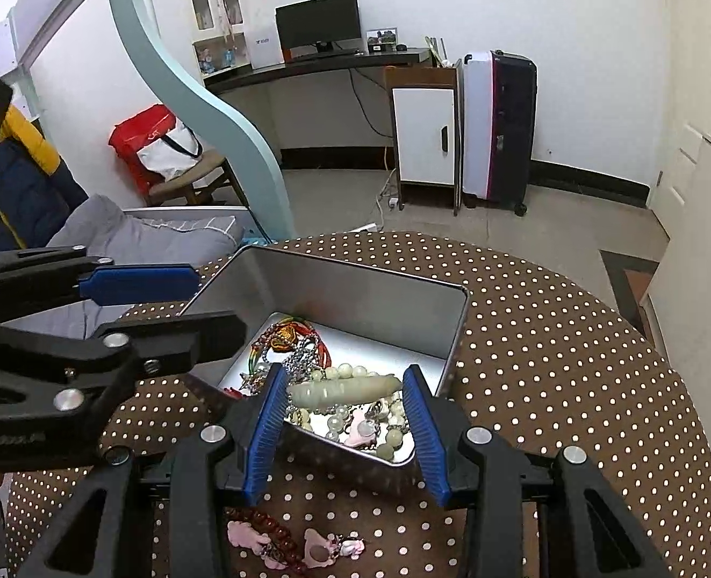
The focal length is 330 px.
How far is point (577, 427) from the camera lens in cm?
15.6

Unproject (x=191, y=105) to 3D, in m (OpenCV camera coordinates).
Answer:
(-0.360, -0.409, 0.592)

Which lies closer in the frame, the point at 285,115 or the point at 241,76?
the point at 241,76

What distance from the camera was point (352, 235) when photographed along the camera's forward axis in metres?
0.316

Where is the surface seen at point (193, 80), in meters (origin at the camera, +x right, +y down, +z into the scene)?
(-0.356, -0.468, 0.575)

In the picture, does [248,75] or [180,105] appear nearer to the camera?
[180,105]

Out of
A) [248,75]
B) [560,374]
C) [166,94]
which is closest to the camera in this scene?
[560,374]

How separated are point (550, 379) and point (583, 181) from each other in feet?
7.049

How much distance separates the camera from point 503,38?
51.77 inches

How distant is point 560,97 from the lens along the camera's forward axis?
4.668 ft

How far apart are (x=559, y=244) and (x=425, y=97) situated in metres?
0.891

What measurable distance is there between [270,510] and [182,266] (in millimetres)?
137

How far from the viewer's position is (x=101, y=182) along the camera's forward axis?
1.220 m

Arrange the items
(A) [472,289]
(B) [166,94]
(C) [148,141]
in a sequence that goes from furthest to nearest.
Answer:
(C) [148,141], (B) [166,94], (A) [472,289]

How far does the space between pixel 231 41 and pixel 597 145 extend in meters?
2.357

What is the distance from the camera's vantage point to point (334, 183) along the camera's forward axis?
1.993 meters

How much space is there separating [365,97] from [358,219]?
88.0 cm

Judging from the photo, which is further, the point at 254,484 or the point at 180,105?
the point at 180,105

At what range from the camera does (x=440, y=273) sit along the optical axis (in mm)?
264

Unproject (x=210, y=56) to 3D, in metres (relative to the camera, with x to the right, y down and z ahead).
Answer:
(-0.833, -1.370, 1.473)

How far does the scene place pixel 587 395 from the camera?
169 mm

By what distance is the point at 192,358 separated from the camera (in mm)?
91

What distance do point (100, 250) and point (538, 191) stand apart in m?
2.111
